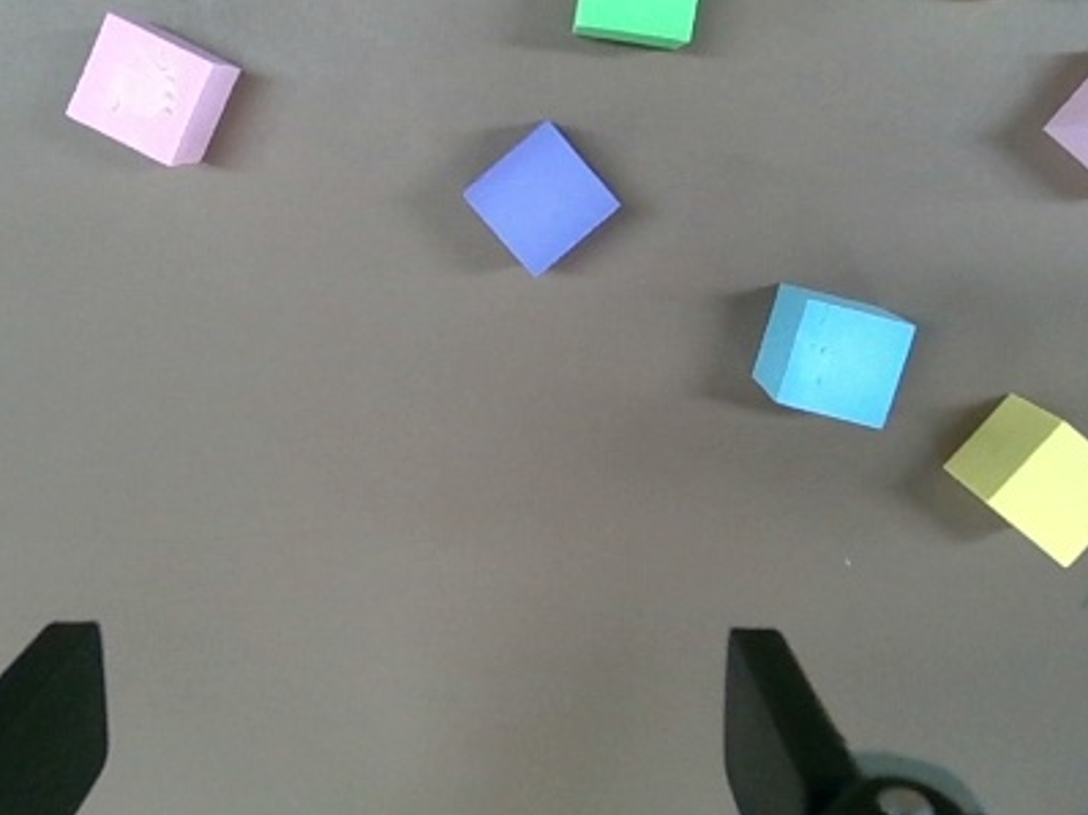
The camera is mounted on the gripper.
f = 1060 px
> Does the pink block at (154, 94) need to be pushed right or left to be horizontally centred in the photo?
right
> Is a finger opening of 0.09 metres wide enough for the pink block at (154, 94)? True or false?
true
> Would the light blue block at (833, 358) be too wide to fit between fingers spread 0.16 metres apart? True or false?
false
